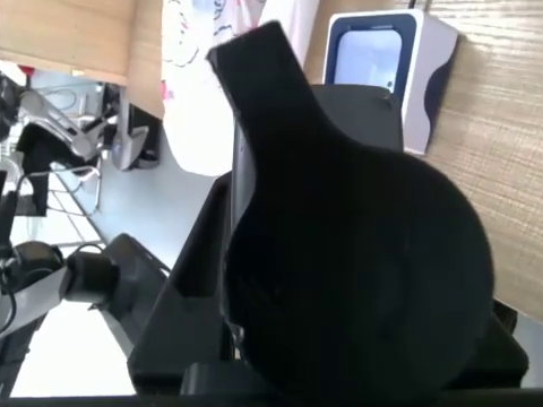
Taking depth into account, point (53, 32) and point (51, 257) are 45.5 centimeters apart.
Along the camera's viewing axis, point (295, 22) is 40.0 centimeters out.
The z-distance from the camera to point (53, 32) is 69.8 centimeters.
Depth comparison of point (446, 93) and point (127, 43): the farther is point (127, 43).
The camera is separated from point (119, 20) by 75.2 centimeters.
Point (51, 257) lies at roughly 52.3 centimeters from the camera.
